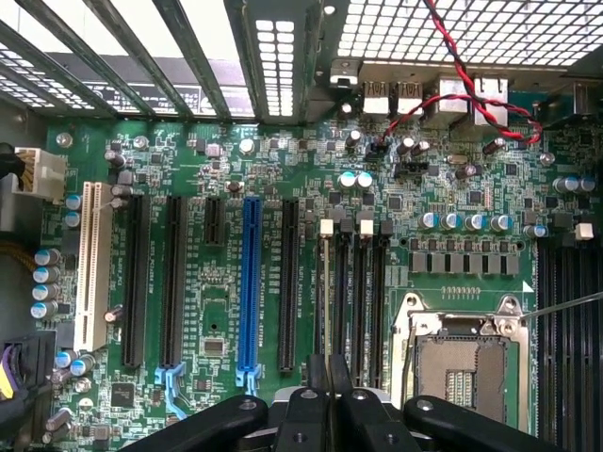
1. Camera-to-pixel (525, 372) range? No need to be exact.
21 cm
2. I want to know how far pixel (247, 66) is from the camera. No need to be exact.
14 cm
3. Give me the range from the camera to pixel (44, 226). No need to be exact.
20 cm
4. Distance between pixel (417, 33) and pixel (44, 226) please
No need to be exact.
21 cm
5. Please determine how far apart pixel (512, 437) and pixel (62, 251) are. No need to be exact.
21 cm
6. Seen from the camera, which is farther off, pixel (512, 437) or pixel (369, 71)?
pixel (369, 71)
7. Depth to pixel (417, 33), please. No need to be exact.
15 cm
